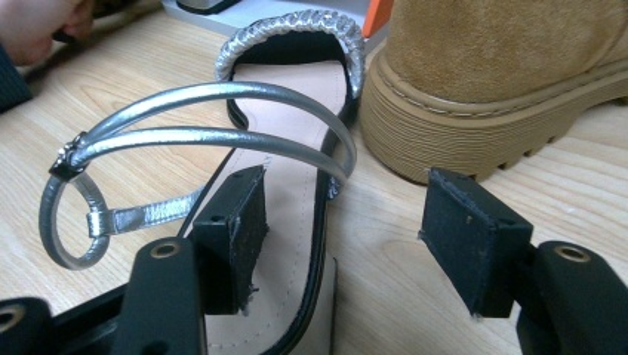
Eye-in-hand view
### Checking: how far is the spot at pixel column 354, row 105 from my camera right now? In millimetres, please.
194 mm

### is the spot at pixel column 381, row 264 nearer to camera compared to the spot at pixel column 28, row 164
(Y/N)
Y

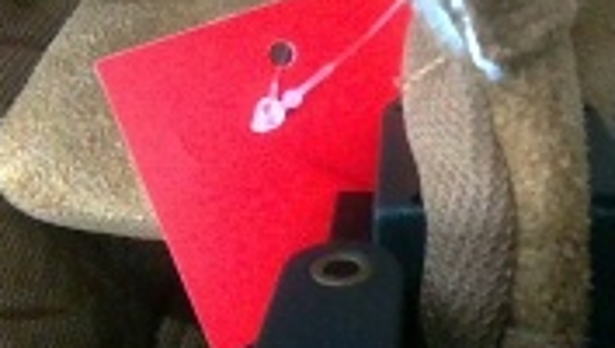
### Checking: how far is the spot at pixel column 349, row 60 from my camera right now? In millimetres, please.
107 mm

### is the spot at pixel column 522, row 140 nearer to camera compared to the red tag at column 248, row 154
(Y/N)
Y

